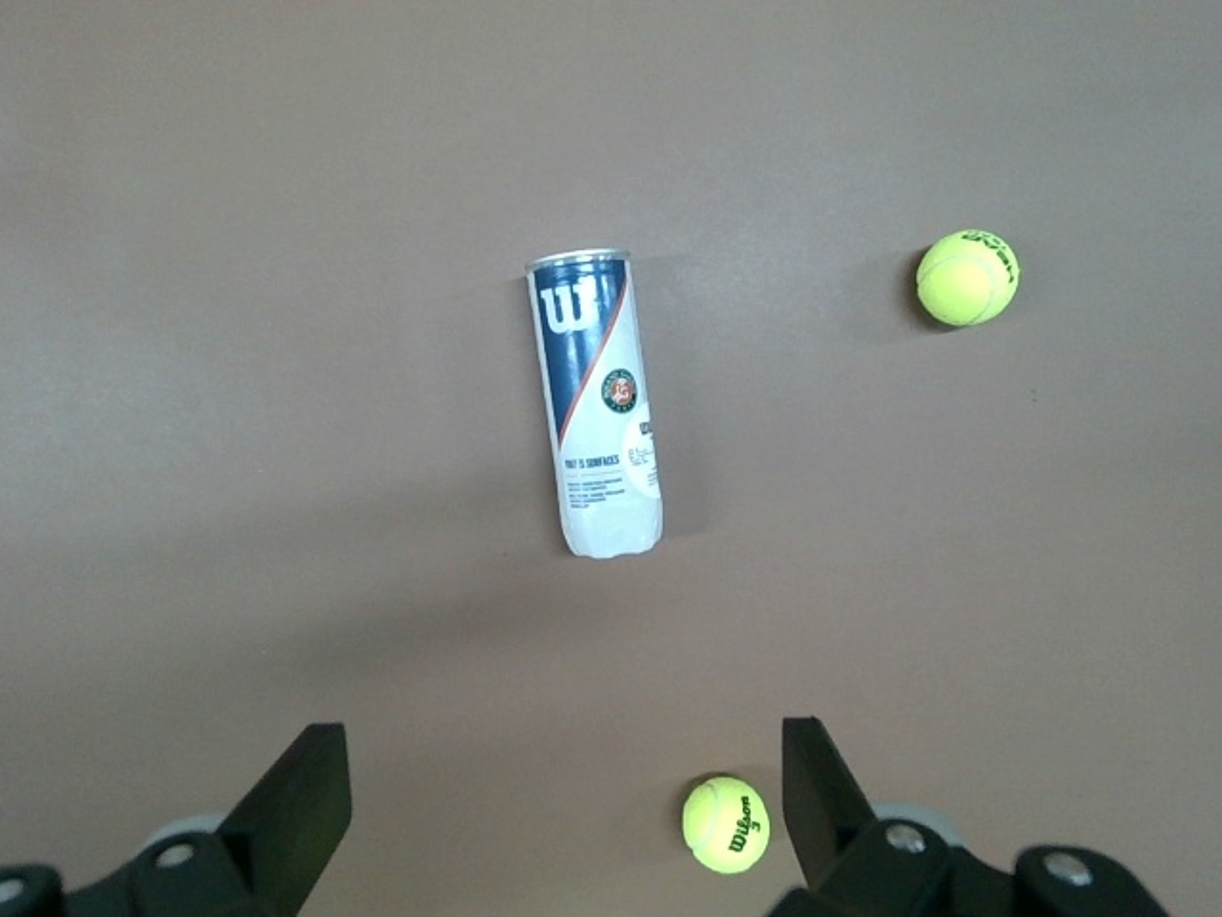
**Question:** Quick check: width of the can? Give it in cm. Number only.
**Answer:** 7.1

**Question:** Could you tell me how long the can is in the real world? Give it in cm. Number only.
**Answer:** 21.2

